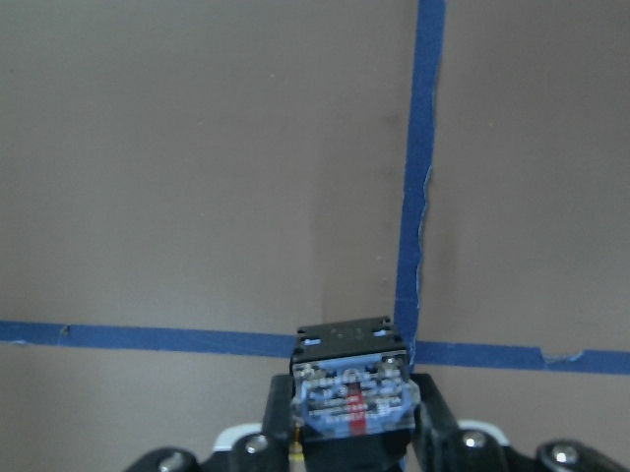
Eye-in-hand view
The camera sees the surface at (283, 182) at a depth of 0.17 m.
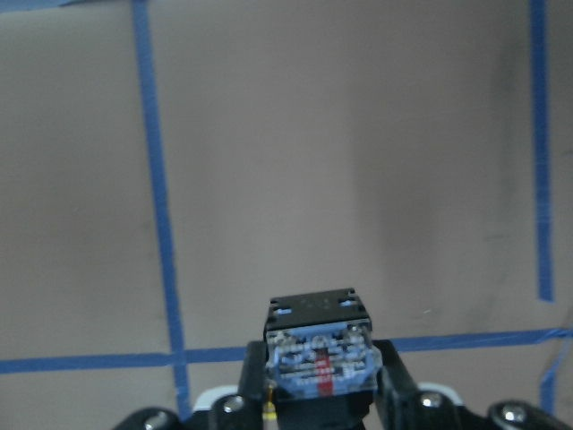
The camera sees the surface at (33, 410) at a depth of 0.29 m.
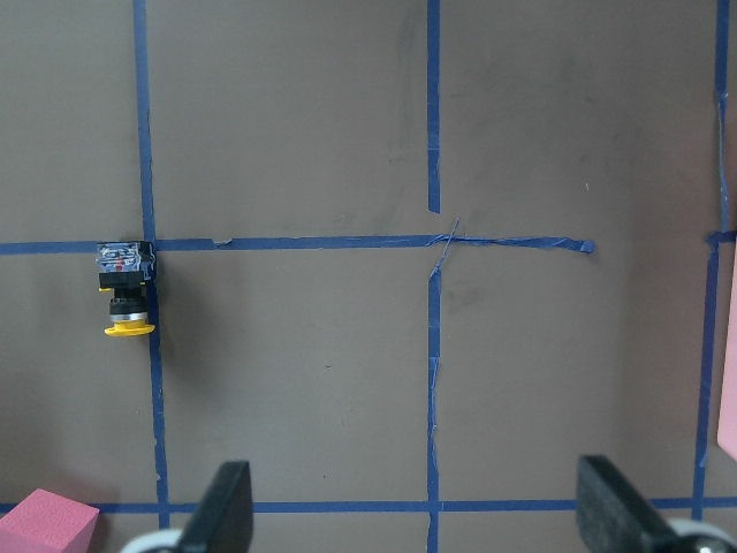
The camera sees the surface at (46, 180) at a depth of 0.45 m.
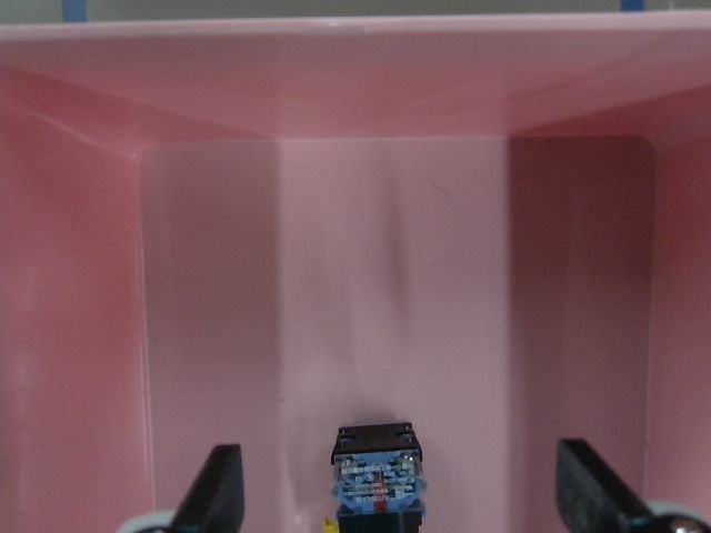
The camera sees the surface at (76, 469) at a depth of 0.18 m.
